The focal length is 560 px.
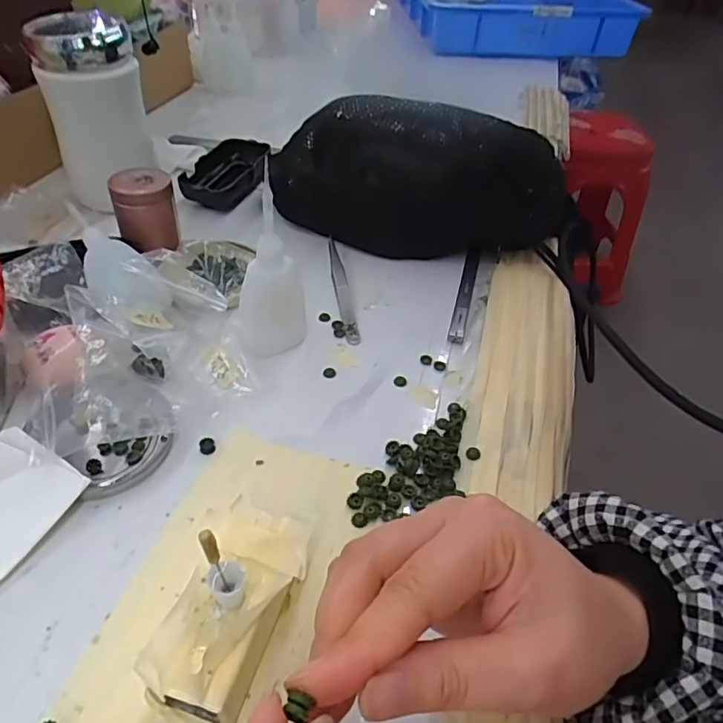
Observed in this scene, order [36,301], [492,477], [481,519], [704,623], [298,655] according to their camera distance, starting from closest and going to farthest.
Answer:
[481,519] → [704,623] → [298,655] → [492,477] → [36,301]

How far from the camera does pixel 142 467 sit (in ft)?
1.004

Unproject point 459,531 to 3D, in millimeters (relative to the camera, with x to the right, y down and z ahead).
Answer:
(33, 57, 188)

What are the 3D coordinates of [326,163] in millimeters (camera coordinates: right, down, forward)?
(-30, -166, 469)

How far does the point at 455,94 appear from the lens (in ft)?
3.502

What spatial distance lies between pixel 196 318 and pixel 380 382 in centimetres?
13.5

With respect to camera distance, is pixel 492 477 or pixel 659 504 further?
pixel 659 504

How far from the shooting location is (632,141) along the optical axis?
5.136 ft

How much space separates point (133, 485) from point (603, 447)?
137.0 cm

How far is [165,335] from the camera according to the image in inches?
13.43

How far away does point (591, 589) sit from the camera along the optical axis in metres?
0.198

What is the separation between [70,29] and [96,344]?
0.934 feet

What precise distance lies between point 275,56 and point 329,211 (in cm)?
72.8

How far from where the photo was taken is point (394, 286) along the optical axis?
444mm

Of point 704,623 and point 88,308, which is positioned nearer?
point 704,623

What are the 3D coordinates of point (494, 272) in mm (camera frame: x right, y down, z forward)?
(110, -74, 461)

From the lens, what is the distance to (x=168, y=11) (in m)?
0.669

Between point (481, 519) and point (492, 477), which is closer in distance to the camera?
point (481, 519)

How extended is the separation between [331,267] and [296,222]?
6.9cm

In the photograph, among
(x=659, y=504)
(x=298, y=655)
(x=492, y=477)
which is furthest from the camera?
(x=659, y=504)

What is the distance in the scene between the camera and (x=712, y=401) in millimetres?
1811

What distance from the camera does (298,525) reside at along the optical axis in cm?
25.2

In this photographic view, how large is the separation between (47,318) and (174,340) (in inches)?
3.57
